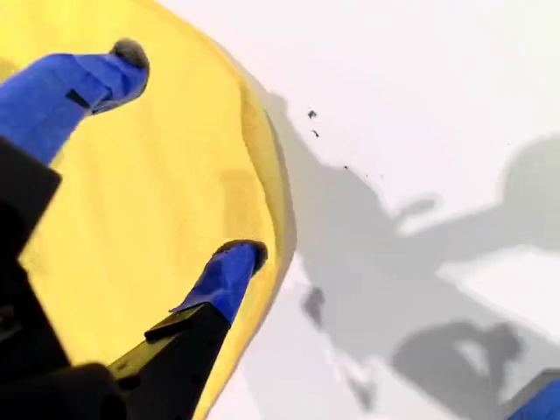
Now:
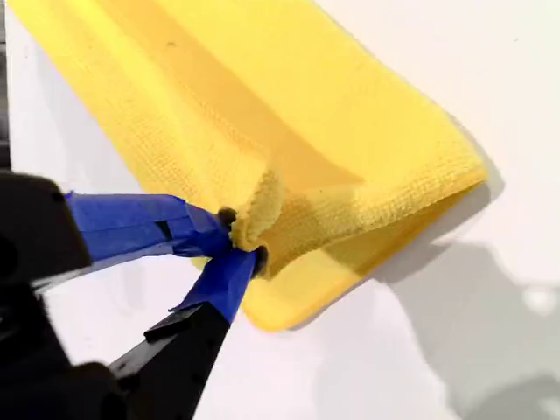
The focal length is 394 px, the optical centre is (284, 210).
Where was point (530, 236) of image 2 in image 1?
[310, 355]
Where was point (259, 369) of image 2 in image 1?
out of view
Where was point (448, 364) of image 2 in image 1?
out of view
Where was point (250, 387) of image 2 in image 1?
out of view
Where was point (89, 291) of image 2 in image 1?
out of view
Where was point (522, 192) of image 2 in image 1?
[297, 325]
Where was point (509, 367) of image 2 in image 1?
out of view
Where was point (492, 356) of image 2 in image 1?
out of view
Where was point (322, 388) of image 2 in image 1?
out of view
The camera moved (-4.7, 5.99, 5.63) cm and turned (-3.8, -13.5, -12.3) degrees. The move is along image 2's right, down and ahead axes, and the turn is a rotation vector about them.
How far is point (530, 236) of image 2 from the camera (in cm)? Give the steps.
Match in image 1: (310, 355)
Lens distortion: small
With the camera's turn undone = (310, 355) rotated by (3.8, 13.5, 12.3) degrees = (374, 343)
Disparity in x = 374 - 530 = -156 px
Pixels from centre = 374 - 284 = 90 px
Depth = (focal length · move right - pixels from centre · move ahead) / disparity = (394 · (-4.7) - 90 · 5.63) / (-156) = (-1851.8 - 506.7) / (-156) = -2358.5 / (-156) = 15.1 cm
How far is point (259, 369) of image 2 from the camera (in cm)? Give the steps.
Match in image 1: out of view, so can't triangulate
Depth by eye ≈ 27.3 cm
